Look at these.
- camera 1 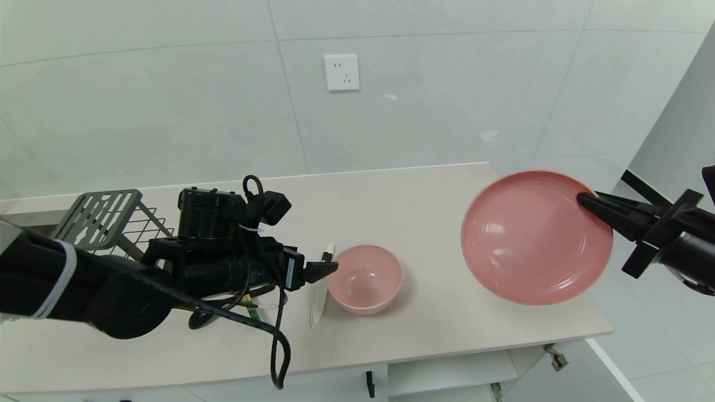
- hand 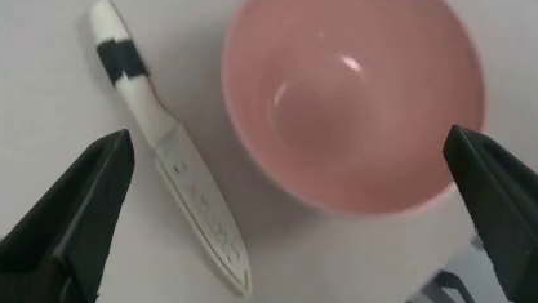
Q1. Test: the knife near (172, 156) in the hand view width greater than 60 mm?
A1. Nope

